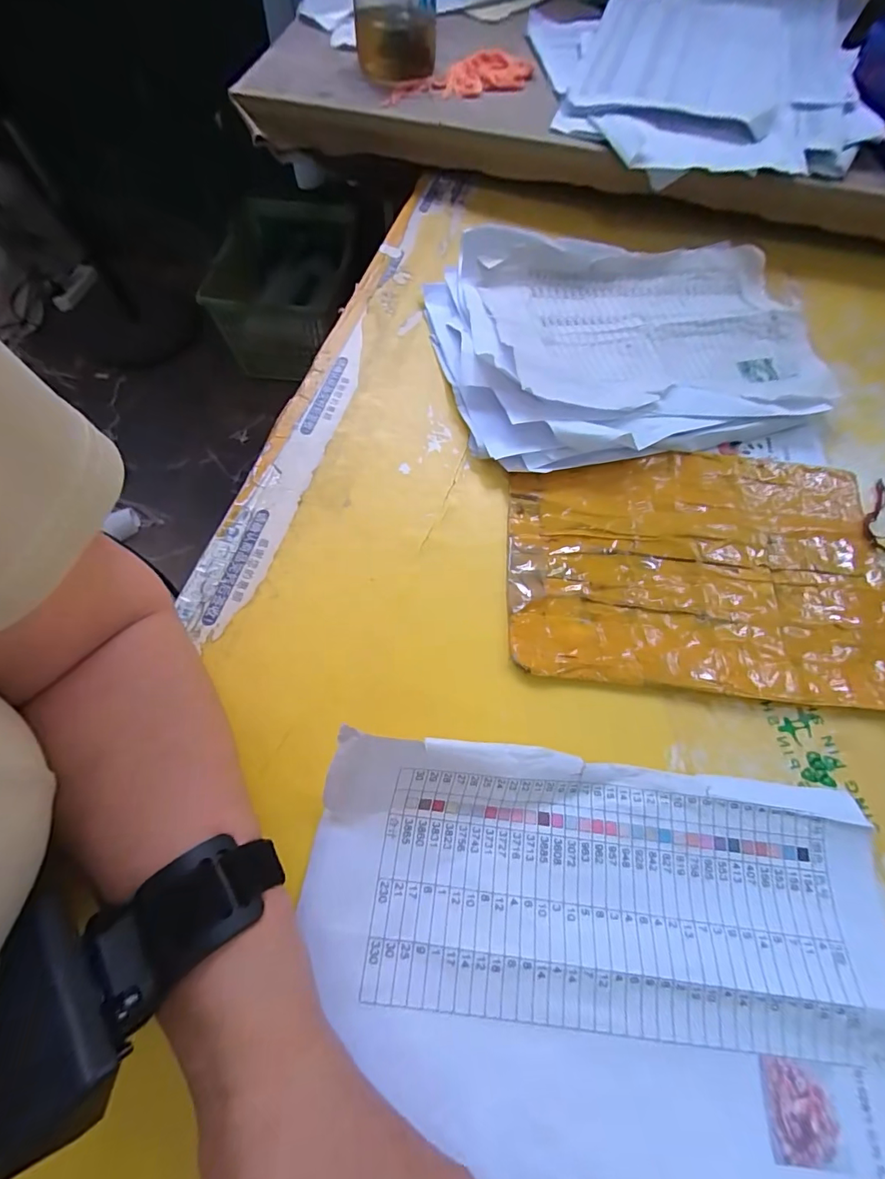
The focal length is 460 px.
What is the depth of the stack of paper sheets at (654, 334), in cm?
40.1
